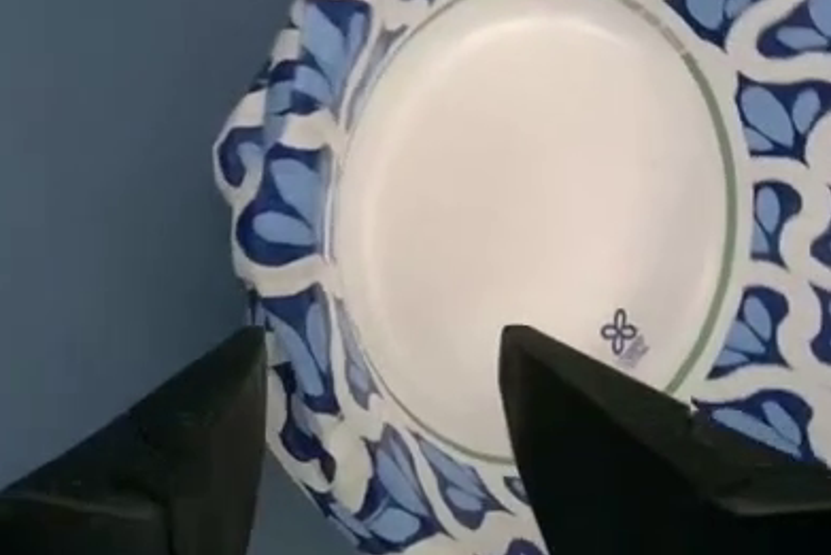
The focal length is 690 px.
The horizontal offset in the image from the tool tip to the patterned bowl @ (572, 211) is 5.6 cm to the right.
